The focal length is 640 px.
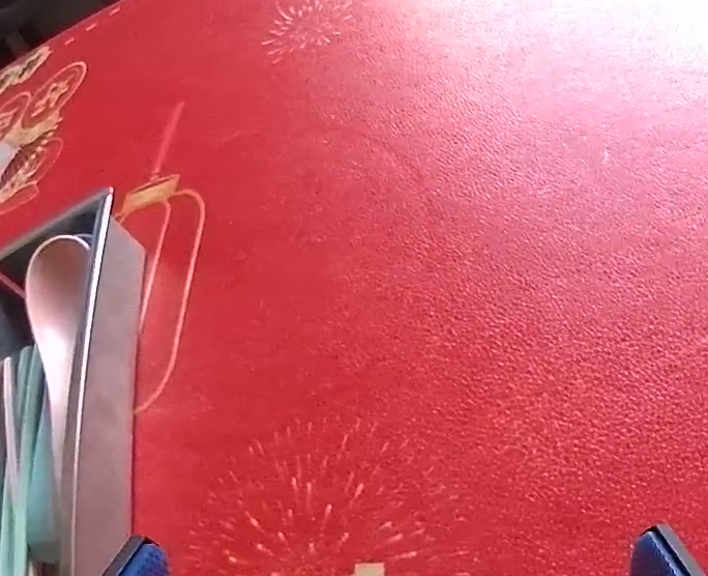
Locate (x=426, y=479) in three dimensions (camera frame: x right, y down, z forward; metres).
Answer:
(0.023, 0.060, 0.195)

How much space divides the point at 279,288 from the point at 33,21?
49.06 inches

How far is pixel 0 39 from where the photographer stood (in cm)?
101.7

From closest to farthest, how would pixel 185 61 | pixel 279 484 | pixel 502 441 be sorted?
pixel 502 441 → pixel 279 484 → pixel 185 61

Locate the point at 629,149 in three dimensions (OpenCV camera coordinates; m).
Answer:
(0.109, -0.058, 0.237)

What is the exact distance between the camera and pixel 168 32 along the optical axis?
46.4cm

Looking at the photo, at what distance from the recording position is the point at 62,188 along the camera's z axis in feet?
1.289

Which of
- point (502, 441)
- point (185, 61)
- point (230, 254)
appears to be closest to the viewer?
point (502, 441)

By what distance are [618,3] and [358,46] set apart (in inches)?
5.67

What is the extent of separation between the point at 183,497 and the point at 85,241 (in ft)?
0.423

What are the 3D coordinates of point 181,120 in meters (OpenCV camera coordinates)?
(-0.105, -0.103, 0.372)

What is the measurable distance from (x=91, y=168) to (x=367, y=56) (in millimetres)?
190

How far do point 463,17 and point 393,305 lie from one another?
0.186 m

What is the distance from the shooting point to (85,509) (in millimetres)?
198

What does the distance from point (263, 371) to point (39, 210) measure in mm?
245

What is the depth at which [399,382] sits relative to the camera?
218 mm

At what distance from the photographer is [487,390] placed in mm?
204

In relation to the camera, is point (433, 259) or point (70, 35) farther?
point (70, 35)

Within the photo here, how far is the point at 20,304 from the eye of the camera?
12.49 inches

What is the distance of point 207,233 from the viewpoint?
0.992ft

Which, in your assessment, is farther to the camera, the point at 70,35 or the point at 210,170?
the point at 70,35

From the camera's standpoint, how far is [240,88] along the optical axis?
1.203 ft

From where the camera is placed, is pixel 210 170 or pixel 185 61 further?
pixel 185 61
